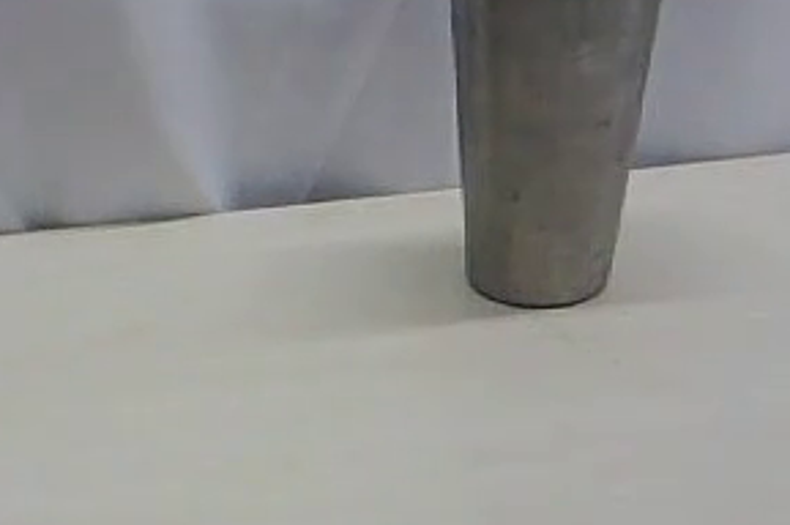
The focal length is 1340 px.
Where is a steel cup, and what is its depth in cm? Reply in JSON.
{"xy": [556, 105], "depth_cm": 51.2}
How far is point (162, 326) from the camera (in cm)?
57.6
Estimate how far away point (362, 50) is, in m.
0.65
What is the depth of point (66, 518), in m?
0.46
